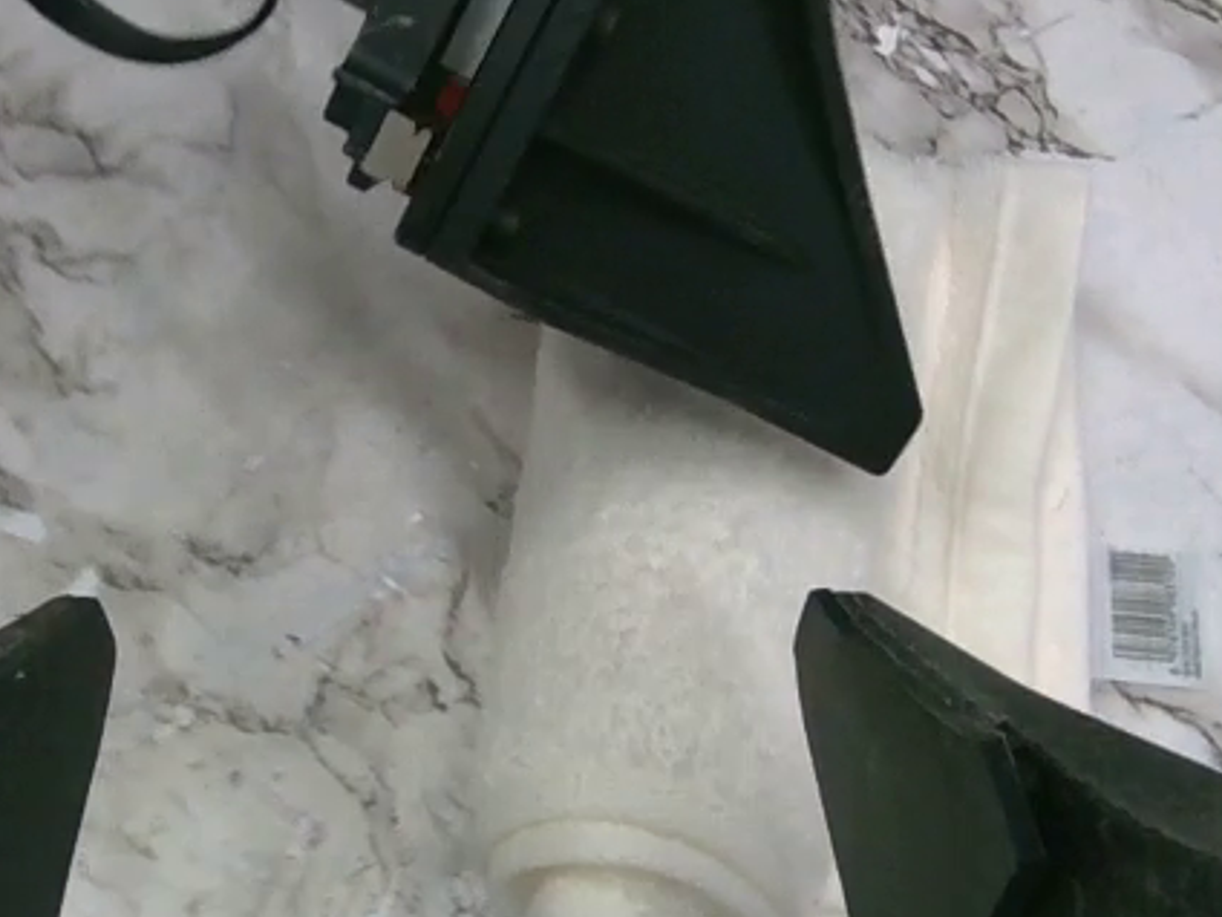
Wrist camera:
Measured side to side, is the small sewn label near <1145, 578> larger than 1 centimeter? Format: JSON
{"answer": true}
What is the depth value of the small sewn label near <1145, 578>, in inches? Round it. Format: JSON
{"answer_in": 10}
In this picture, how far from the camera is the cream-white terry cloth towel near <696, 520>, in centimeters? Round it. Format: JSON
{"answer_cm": 20}
